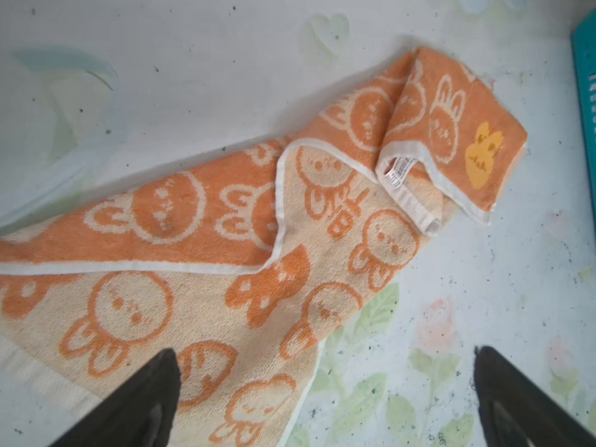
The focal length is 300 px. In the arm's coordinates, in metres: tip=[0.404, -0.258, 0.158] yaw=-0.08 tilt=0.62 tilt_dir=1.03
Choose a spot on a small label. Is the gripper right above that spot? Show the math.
Small label: pixel (398, 170)
Spot straight below the gripper: (269, 284)
Gap right in the image ≈ 0.103 m
Gap up in the image ≈ 0.084 m
Image right, in the arm's axes = (cos(yaw), sin(yaw)) = (cos(-0.08), sin(-0.08)) = (0.997, -0.080)
Image up, in the arm's axes = (-sin(yaw), cos(yaw)) = (0.080, 0.997)
Move = gap right × image right + gap up × image up = 0.103 × (0.997, -0.080) + 0.084 × (0.080, 0.997) = (0.109, 0.076) m
Goal = tip + move = (0.404, -0.258) + (0.109, 0.076) = (0.513, -0.182) m
Length of the move = √(0.109² + 0.076²) = 0.133 m
Lined up (within 0.02 m)? 0.133 ≥ 0.02, so no
